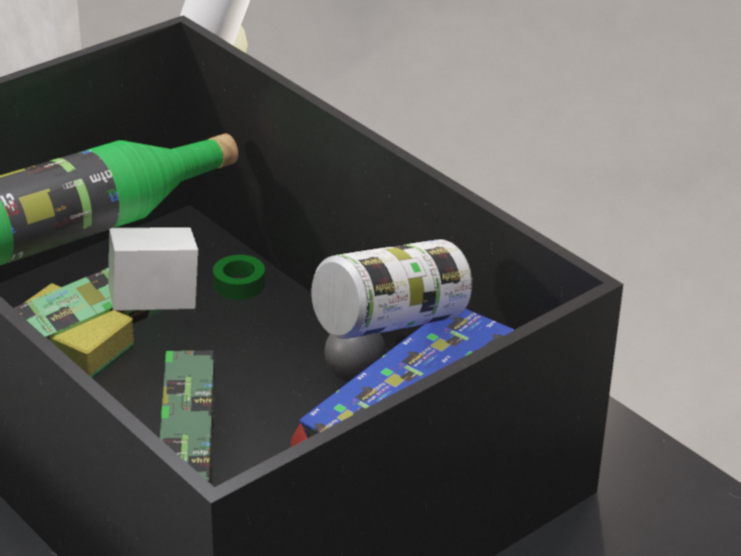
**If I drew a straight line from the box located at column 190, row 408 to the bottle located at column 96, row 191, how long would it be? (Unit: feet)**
0.7 ft

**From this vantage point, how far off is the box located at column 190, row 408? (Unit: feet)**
4.8 ft

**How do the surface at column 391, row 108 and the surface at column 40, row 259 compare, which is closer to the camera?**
the surface at column 40, row 259

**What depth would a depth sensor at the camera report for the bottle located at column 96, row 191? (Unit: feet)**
5.1 ft

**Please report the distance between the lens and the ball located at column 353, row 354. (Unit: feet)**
5.1 ft

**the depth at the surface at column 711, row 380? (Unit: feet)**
8.7 ft

